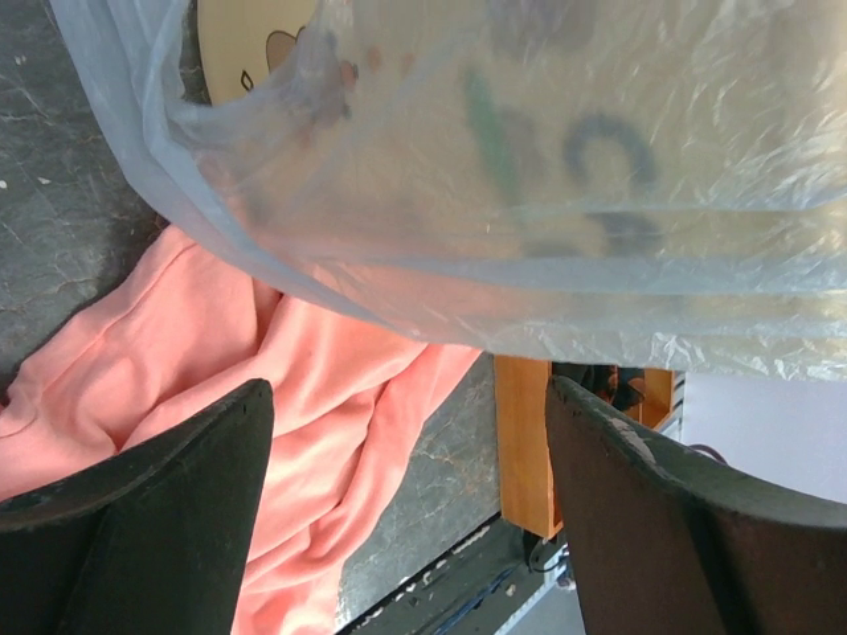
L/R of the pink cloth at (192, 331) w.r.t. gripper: left
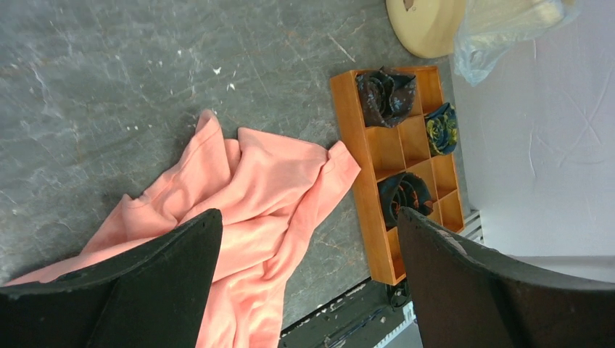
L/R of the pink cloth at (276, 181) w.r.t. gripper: left
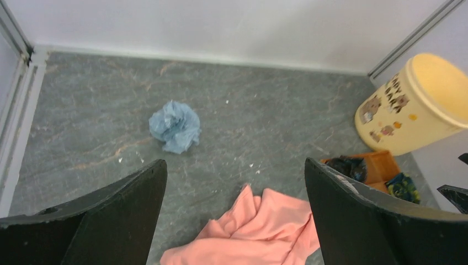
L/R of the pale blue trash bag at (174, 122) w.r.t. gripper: left
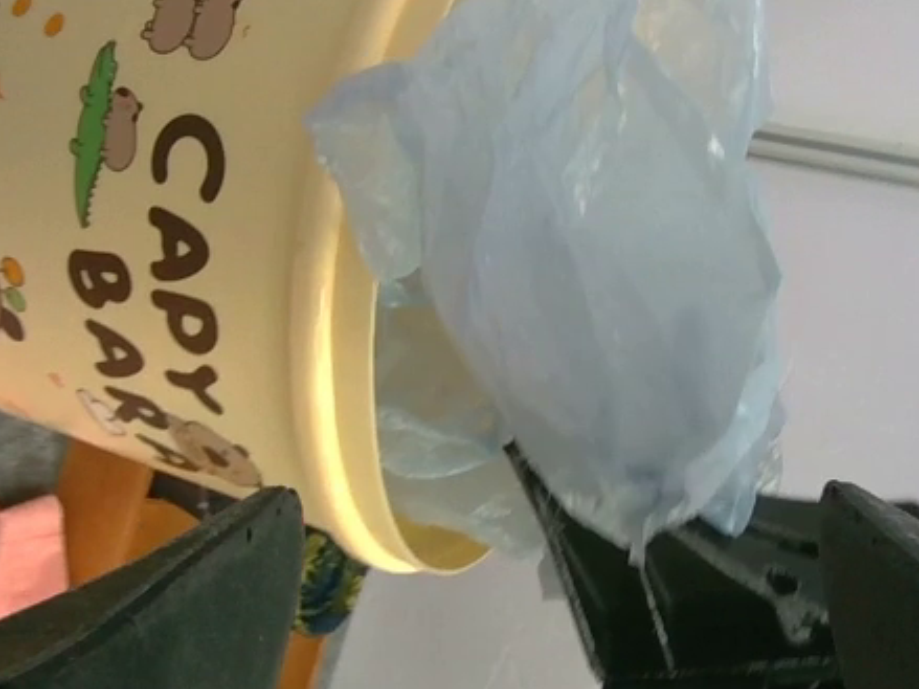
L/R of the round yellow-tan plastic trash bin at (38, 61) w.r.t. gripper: left
